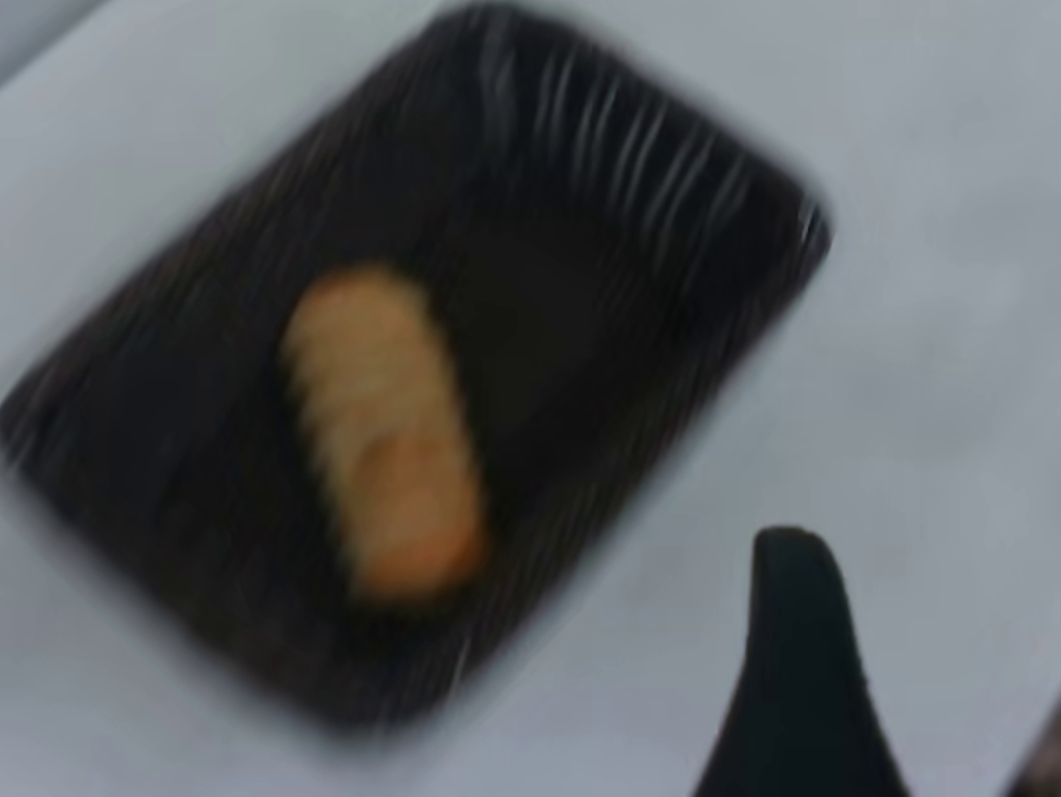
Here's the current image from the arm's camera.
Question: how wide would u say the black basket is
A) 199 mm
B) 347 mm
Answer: A) 199 mm

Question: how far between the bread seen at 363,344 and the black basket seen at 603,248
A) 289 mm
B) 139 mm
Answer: B) 139 mm

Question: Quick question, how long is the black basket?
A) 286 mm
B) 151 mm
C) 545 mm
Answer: A) 286 mm

